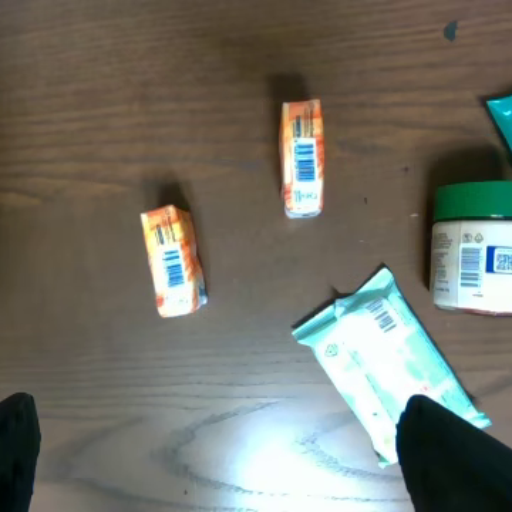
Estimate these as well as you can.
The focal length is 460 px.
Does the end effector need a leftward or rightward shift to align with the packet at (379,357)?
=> right
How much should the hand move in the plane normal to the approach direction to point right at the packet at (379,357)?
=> 12.0 cm to the right; 14.0 cm down
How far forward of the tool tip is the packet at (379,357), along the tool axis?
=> 19.6 cm
